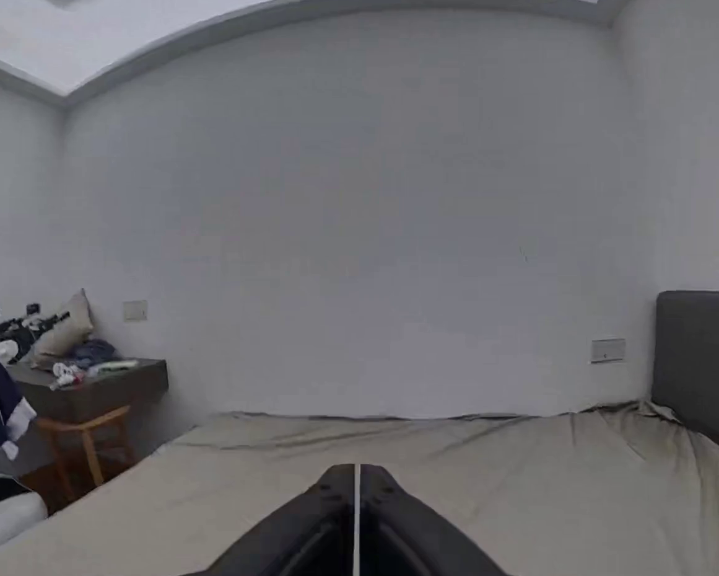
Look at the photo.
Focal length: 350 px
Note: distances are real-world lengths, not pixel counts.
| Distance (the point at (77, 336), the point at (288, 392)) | 1.13 m |
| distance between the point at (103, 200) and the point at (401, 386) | 1.85 m |
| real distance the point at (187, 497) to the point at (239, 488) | 0.15 m |
